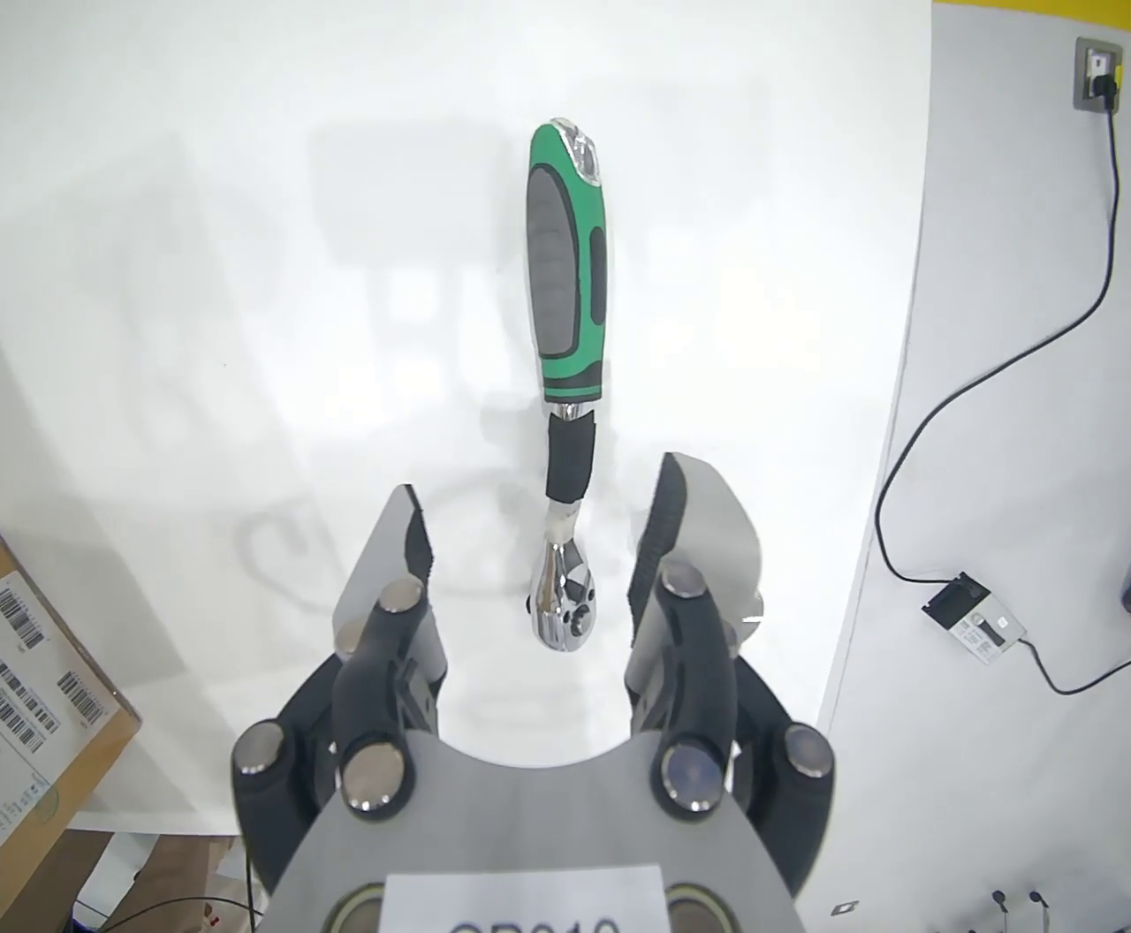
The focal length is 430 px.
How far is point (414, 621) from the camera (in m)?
0.08
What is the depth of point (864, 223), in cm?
15.6
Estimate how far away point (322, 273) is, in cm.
15.7
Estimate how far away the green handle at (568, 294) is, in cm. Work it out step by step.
Real size ≈ 8.9 cm
Opposite edges: (561, 119), (573, 402)
Size in the image = √((573 − 561)² + (402 − 119)²) = 283 px
Distance from the camera = focal length × real size ÷ size in the image = 430 × 8.9 ÷ 283 = 13.5 cm
